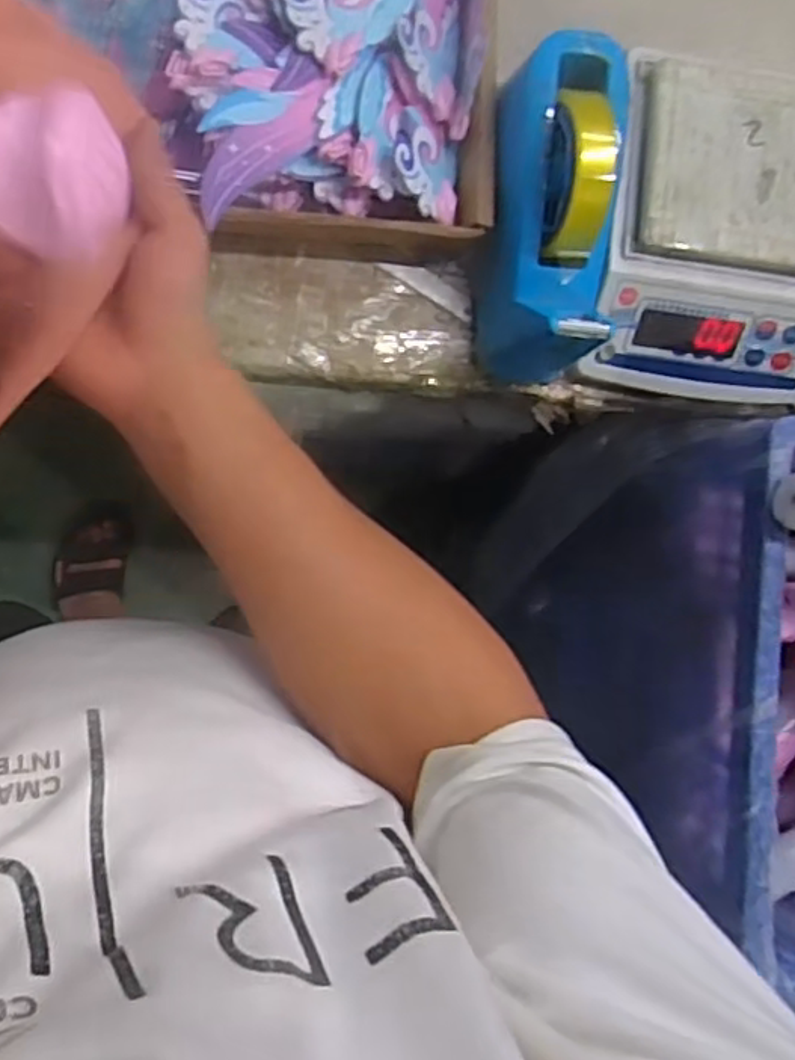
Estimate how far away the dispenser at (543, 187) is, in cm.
53.1
